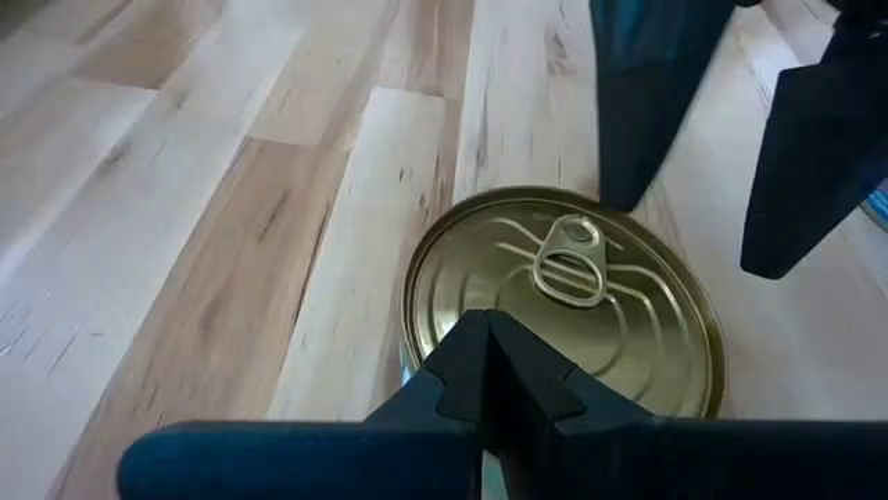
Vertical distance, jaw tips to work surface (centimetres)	3.4
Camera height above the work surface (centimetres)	13.2
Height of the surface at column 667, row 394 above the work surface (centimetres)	3.0
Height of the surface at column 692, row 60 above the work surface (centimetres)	8.6
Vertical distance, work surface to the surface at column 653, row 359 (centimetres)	3.1
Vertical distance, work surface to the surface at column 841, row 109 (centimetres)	7.1
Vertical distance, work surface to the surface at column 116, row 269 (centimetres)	0.0
